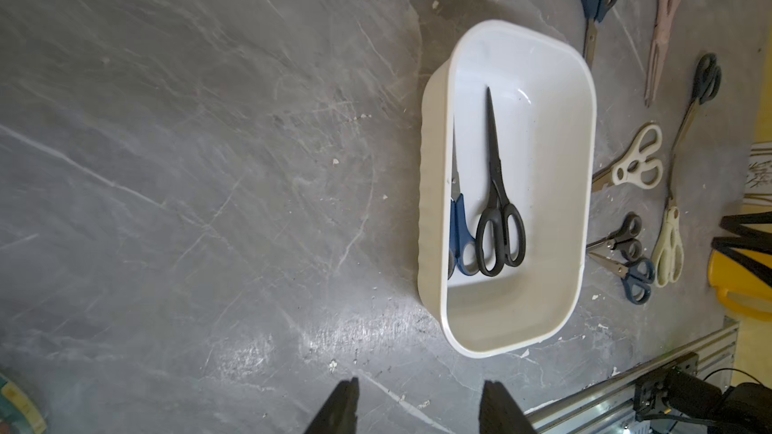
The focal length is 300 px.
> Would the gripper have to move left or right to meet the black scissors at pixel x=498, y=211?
right
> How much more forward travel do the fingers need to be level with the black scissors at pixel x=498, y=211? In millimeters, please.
215
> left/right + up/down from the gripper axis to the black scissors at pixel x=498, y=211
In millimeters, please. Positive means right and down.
84, 35
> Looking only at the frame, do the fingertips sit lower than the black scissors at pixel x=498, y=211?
yes
